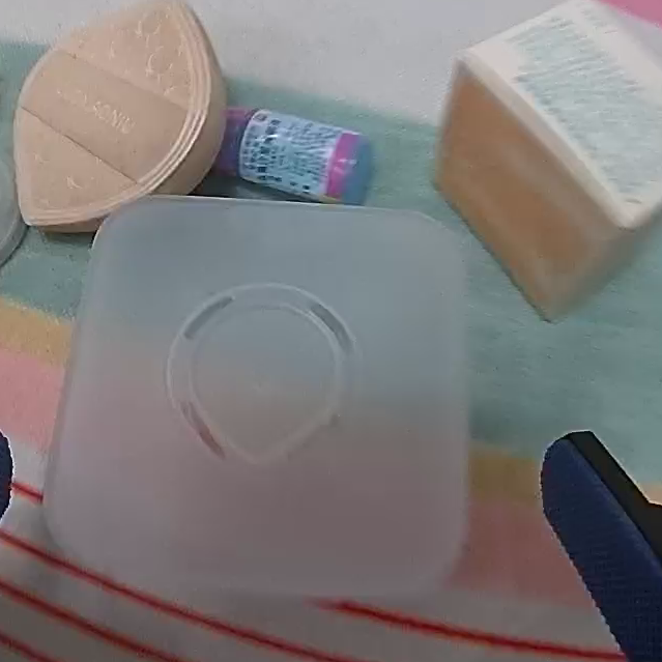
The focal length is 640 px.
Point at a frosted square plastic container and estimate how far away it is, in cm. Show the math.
Pixel: (260, 426)
Endpoints: (65, 384), (467, 409)
Apparent size = √((467 − 65)² + (409 − 384)²) = 403 px
Actual size ≈ 7.8 cm
Distance from the camera = focal length × actual size ÷ apparent size = 640 × 7.8 ÷ 403 = 12.4 cm
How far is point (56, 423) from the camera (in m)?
0.138
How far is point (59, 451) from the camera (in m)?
0.114
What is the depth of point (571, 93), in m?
0.117
